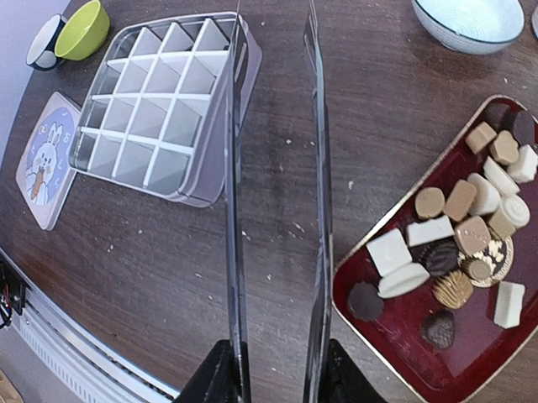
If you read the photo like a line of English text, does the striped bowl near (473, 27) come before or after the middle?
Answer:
after
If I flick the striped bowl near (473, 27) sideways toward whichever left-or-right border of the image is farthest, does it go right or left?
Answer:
left
